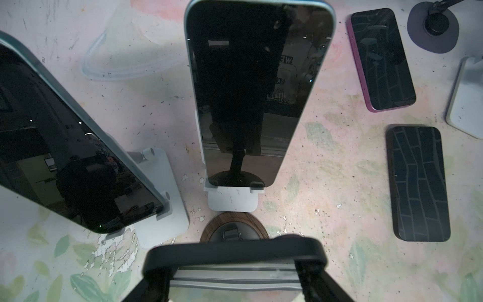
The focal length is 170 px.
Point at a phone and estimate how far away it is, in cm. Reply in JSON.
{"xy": [374, 37], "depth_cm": 25.6}
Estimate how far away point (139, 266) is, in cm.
22.0
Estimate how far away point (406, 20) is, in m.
0.272
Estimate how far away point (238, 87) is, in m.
0.099
